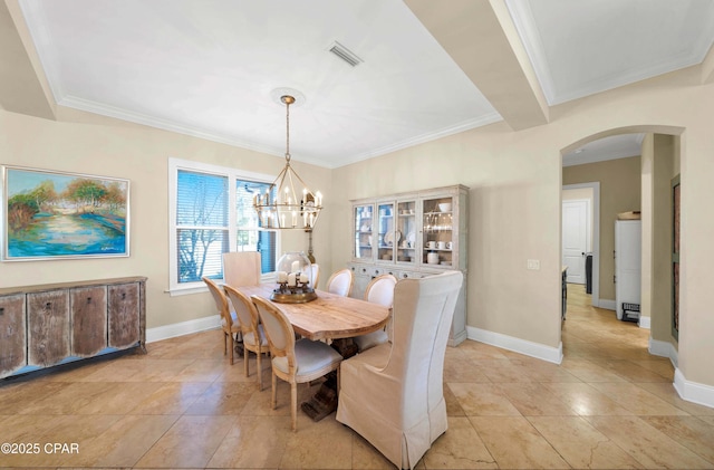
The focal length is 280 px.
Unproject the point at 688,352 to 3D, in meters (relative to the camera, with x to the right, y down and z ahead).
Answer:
(2.72, 0.96, 2.27)

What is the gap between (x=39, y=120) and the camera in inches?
112

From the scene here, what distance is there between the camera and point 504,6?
167cm

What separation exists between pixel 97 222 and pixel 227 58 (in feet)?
7.97

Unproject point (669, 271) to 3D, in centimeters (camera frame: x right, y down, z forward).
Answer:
(338, 40, 299)

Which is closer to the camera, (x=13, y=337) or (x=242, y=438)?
(x=242, y=438)

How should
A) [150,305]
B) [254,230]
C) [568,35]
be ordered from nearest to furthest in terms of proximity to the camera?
[568,35], [150,305], [254,230]

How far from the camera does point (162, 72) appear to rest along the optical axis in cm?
249

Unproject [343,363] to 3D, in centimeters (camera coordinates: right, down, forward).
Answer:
(-10, 89, 192)

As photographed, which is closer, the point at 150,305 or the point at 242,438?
the point at 242,438

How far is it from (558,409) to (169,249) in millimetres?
4467

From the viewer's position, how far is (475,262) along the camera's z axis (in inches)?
141

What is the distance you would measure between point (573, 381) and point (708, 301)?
1.20m

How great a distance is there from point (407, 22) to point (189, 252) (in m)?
3.76

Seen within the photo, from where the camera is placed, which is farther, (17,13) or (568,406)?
(568,406)

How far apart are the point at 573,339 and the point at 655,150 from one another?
244 centimetres

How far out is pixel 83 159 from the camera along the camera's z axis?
308 centimetres

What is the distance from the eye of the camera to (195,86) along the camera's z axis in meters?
2.72

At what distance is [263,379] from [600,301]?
6029mm

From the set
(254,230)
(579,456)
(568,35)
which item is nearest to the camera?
(579,456)

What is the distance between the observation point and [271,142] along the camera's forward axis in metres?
4.33

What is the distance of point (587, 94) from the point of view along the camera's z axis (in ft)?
8.90

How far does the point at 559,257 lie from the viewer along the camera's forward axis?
116 inches
